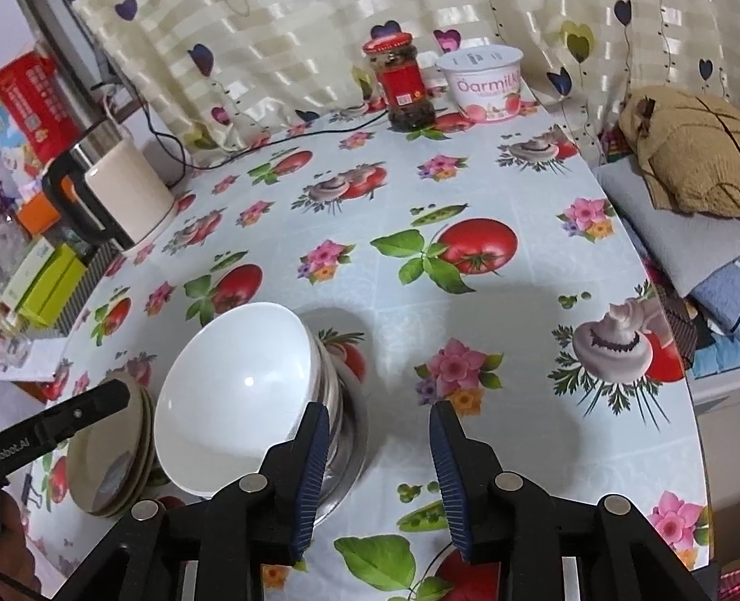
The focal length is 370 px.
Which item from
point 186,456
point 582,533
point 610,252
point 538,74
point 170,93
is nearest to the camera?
point 582,533

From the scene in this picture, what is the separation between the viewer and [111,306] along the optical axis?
476 mm

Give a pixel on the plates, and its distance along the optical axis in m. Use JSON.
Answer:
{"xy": [105, 461], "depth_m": 0.263}

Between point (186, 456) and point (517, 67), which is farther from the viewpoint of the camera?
point (517, 67)

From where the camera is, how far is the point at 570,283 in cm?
24.2

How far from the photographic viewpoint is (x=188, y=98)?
0.561m

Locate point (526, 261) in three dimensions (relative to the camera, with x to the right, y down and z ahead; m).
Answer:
(0.122, -0.031, 0.268)

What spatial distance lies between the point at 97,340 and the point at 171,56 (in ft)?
1.673

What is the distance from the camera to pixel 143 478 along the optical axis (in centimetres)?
24.5

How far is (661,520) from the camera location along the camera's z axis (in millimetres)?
126

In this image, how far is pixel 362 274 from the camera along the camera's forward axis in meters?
0.319

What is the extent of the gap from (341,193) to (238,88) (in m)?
0.327

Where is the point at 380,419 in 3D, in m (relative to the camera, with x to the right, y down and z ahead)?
(0.007, 0.077, 0.231)

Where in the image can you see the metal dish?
[347,437]

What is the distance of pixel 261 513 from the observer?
2.70 inches

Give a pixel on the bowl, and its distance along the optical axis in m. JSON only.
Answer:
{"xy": [233, 389], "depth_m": 0.206}

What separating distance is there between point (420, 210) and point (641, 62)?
527mm

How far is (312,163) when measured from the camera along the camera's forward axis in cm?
50.2

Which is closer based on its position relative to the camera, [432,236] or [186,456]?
[186,456]

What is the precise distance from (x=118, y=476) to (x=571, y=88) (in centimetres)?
72.8
